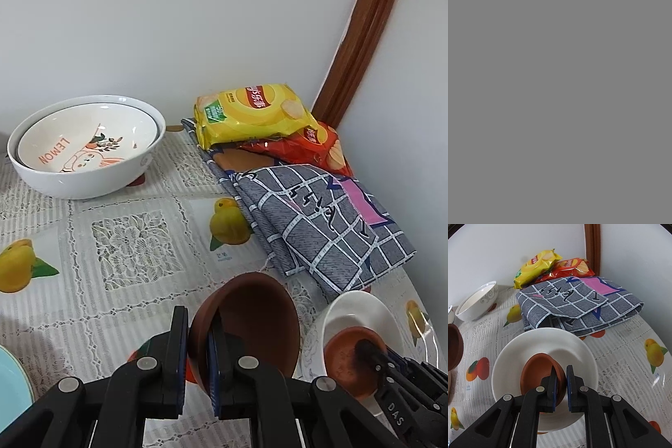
how far is it the dark brown bowl at pixel <256, 318> to point <173, 33>
[a] 56.2cm [b] 39.8cm
Answer: b
Verify: the dark brown bowl at pixel <256, 318> has smaller depth from the camera than point <64, 284>.
[a] Yes [b] No
Answer: a
Point <173, 33> or point <270, 284>: which one is nearer the camera?
[a] point <270, 284> [b] point <173, 33>
Answer: a
Point <148, 270> is how far from the camera?
[a] 104.5cm [b] 23.1cm [c] 10.8cm [d] 49.1cm
Answer: b
I'm trying to figure out how much farther back point <323, 184> is than point <224, 304>. Any idea?
[a] 20.5cm [b] 31.5cm [c] 13.3cm [d] 8.7cm
Answer: a
Compute the depth of point <141, 258> in camera coordinates.
[a] 11.8cm [b] 23.8cm
Answer: b
